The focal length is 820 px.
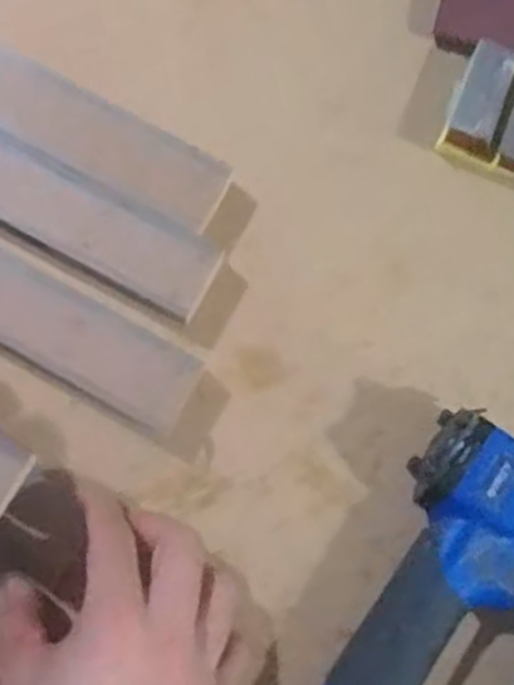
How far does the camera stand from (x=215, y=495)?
412 millimetres

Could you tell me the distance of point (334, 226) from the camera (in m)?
0.442

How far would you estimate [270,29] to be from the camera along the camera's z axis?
45.2 centimetres

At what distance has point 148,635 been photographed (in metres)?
0.337

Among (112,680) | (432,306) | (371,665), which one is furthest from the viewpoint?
(432,306)

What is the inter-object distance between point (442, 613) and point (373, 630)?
3.2cm

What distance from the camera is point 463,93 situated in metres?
0.437

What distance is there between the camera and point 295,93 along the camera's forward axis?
446mm

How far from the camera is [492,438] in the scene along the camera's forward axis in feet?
1.263

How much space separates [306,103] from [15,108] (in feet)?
0.512

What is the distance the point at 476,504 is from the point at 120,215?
0.221 meters

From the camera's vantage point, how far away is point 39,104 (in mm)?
421

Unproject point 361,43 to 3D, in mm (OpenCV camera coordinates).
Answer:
(57, -167, 451)

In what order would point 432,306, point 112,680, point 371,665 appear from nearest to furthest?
1. point 112,680
2. point 371,665
3. point 432,306

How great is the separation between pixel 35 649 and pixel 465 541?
19.5 cm

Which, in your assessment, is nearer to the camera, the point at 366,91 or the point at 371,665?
the point at 371,665

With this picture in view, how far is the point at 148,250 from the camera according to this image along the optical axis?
41.2cm

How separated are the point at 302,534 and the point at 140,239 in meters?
0.169

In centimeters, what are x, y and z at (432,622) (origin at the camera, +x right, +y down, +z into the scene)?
(7.9, 12.6, 38.1)

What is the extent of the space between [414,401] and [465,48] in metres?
0.195

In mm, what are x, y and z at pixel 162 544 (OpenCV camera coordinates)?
(-43, 91, 373)
